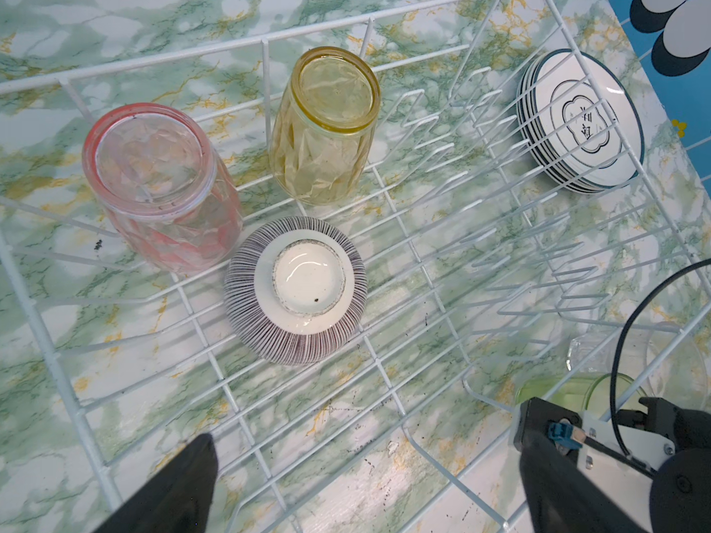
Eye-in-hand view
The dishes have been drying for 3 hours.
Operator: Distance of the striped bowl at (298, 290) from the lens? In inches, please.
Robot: Approximately 8.9 in.
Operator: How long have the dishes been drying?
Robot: They have been drying for 3 hours.
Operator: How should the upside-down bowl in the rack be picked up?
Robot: Grip it gently by its raised foot ring and lift it straight up so it doesn't knock the glasses.
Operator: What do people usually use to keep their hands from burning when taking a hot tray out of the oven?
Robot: Oven gloves
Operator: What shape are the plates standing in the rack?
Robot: The plates are round.
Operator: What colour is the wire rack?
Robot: The wire rack is white.
